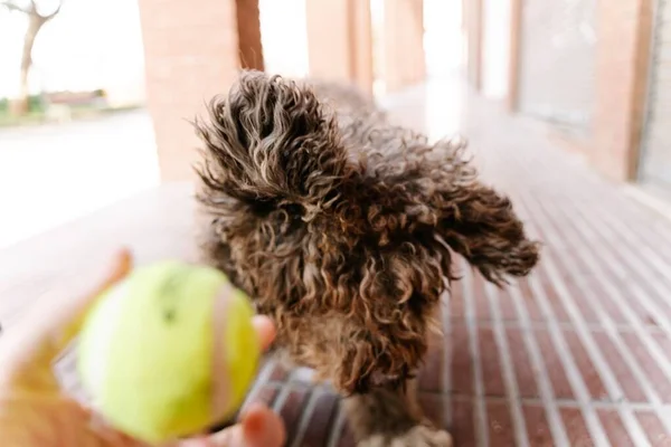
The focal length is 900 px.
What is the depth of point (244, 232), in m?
1.131
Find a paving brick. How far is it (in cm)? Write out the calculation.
Location: (521, 363)
Opposite edges: (512, 329), (530, 397)
Apparent size = sqrt((530 - 512)**2 + (397 - 329)**2) = 70 px
True size ~ 11.0 cm
Distance = focal length * true size / apparent size = 900 * 11.0 / 70 = 141.4 cm
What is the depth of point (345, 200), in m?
1.060
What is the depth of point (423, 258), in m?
1.111
